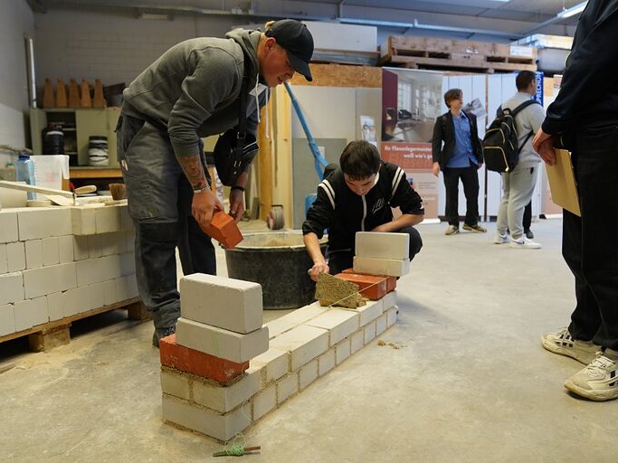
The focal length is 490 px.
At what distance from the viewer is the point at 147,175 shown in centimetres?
193

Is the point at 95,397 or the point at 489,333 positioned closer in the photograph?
the point at 95,397

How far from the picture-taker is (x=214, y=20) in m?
7.87

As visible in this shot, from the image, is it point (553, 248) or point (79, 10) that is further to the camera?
point (79, 10)

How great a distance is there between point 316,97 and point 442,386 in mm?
4755

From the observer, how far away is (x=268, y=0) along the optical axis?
7749mm

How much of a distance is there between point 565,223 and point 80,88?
7059 millimetres

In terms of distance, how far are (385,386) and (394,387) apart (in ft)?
0.10

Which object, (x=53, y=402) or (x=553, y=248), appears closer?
(x=53, y=402)

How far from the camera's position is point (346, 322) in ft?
6.18

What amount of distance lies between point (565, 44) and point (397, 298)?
22.0 feet

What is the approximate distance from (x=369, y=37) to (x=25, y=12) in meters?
4.82

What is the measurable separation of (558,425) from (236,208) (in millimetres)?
1455

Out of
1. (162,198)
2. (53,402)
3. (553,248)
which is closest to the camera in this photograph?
(53,402)

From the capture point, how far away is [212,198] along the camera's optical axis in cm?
184

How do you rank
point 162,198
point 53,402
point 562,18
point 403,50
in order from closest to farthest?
point 53,402
point 162,198
point 403,50
point 562,18

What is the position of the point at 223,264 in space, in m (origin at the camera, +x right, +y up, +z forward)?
(-0.68, -0.26, 3.87)

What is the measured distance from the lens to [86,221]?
209 cm

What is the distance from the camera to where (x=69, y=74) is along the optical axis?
7.42 metres

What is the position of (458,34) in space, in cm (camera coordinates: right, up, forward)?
(274, 361, 902)

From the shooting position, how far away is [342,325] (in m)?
1.86

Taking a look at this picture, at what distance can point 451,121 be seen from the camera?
17.2ft

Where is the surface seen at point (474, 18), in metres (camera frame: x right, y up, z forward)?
(2.99, 3.85, 8.89)
